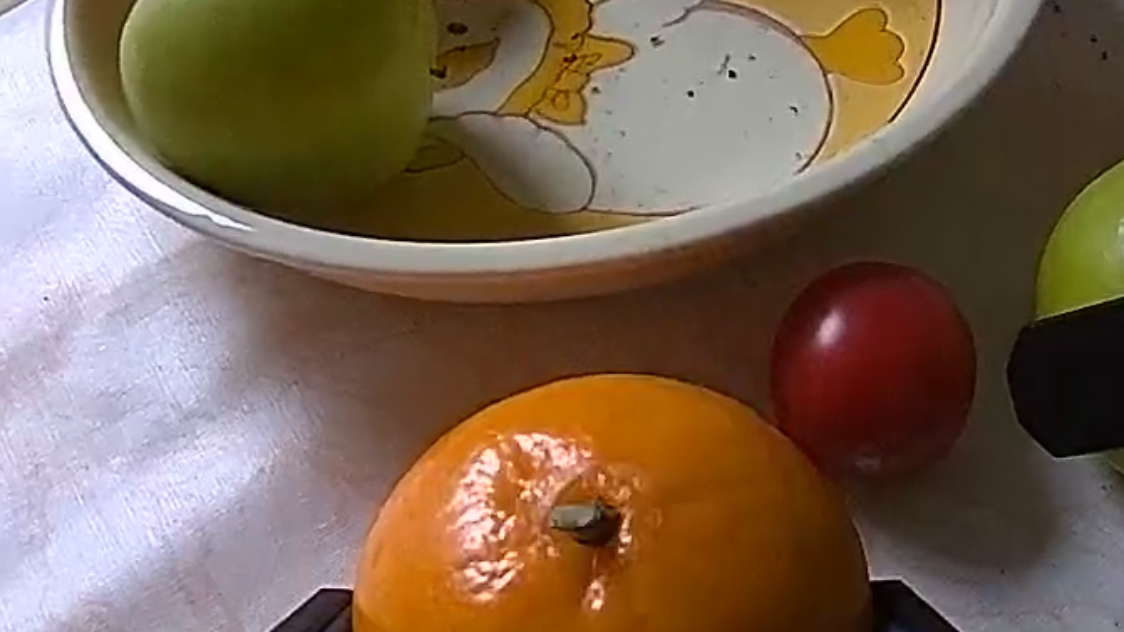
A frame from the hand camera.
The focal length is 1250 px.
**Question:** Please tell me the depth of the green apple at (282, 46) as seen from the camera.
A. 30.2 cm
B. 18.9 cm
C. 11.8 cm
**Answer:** B.

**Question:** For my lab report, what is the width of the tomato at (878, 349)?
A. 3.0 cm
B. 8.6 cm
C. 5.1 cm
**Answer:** A.

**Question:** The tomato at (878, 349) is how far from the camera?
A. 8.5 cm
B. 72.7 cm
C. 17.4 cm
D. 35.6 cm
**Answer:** C.

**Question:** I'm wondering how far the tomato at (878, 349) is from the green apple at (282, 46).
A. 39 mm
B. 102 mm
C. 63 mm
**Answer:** B.

